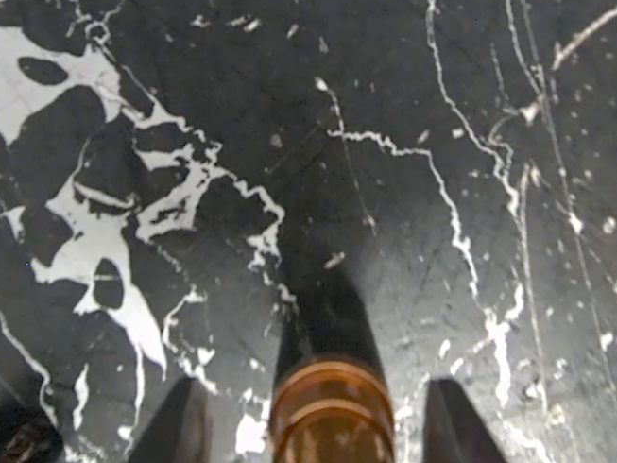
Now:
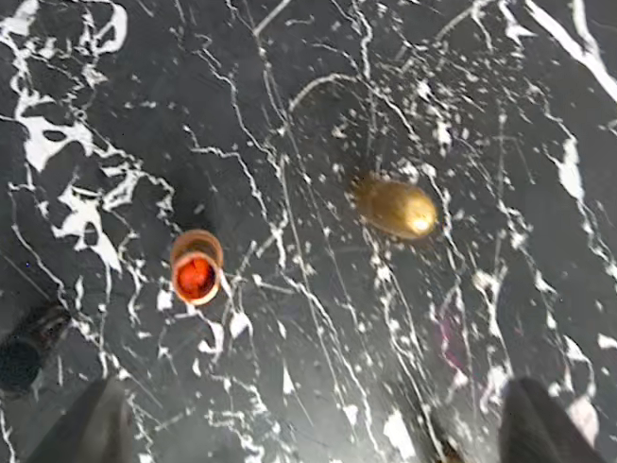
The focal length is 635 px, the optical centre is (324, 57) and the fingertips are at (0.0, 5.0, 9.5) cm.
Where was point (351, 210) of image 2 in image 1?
out of view
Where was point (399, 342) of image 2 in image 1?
out of view
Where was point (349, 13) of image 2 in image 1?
out of view
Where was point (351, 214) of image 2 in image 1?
out of view
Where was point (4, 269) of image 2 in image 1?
out of view
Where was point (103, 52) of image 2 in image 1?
out of view
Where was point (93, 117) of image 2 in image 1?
[123, 40]
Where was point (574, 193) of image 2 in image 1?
out of view
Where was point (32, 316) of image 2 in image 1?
out of view
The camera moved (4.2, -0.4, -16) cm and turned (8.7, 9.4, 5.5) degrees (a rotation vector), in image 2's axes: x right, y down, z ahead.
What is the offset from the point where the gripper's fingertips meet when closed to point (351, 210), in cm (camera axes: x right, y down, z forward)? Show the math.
In image 1: out of view, so can't triangulate
Estimated depth ≈ 29.4 cm
Right of the camera ≈ 1.3 cm
Down from the camera ≈ 6.6 cm
Offset = (right, down, depth) - fingertips = (1.3, 6.6, 29.4) - (0.0, 5.0, 9.5) = (1.3, 1.6, 19.9) cm
If I closed now, would that point be between the fingertips? no
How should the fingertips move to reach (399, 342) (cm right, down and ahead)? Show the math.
In image 1: out of view, so can't triangulate
Estimated depth ≈ 29.1 cm
Right of the camera ≈ 3.5 cm
Down from the camera ≈ 12.2 cm
Offset = (right, down, depth) - fingertips = (3.5, 12.2, 29.1) - (0.0, 5.0, 9.5) = (3.5, 7.2, 19.6) cm
If I closed now, would that point be between the fingertips? no
